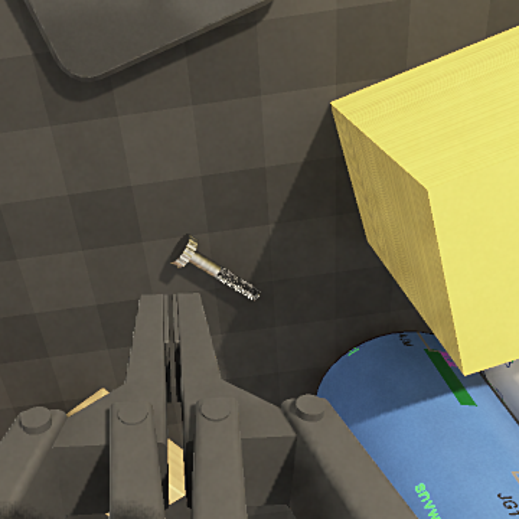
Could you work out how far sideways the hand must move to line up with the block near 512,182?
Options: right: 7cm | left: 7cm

right: 7cm

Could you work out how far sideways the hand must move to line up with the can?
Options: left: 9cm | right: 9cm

right: 9cm

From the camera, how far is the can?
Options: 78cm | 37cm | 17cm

17cm

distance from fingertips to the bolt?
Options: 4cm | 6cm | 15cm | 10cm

6cm

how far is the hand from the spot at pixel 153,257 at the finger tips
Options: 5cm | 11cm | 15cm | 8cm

8cm

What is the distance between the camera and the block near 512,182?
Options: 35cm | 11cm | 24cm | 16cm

11cm

